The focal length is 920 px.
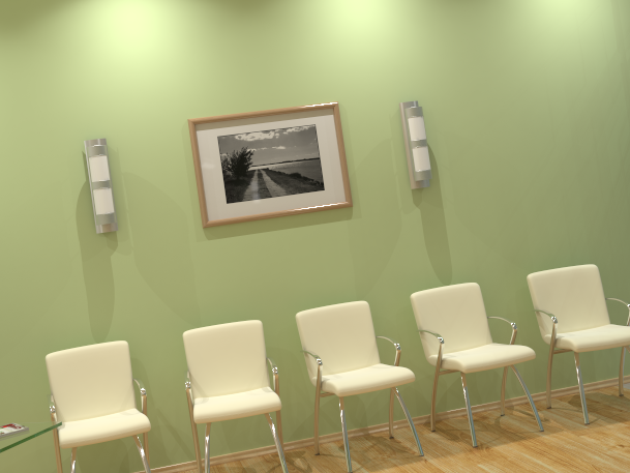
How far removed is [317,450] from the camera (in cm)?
574

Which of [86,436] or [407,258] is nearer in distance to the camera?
[86,436]

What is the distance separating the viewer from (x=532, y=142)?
20.8 ft

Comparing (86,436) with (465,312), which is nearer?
(86,436)

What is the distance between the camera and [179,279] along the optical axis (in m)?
5.78

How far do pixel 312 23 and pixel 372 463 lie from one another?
2.79 meters

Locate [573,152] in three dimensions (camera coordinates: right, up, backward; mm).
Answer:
(1796, 585, -6423)

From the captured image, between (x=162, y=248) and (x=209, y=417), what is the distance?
1206mm

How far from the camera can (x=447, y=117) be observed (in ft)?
20.3

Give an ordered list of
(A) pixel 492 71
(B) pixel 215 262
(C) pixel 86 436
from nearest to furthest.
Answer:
(C) pixel 86 436 < (B) pixel 215 262 < (A) pixel 492 71

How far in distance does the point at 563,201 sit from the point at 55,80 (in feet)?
11.5

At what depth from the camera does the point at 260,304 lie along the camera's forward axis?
5899 mm

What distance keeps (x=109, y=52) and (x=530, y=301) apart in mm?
3257

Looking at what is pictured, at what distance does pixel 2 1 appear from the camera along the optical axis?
18.1 ft

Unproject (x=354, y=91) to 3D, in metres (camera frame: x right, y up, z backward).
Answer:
(0.26, 0.96, -6.04)

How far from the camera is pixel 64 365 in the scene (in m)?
5.43

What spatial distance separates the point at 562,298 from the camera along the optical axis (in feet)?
20.1

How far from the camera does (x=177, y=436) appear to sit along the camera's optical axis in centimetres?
578

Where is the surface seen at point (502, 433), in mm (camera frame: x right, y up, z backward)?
(1134, -1189, -5694)

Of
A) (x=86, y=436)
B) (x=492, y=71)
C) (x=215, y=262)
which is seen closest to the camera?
(x=86, y=436)

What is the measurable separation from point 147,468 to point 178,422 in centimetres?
68

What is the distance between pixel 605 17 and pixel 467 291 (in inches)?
87.4

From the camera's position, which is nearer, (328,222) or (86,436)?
(86,436)
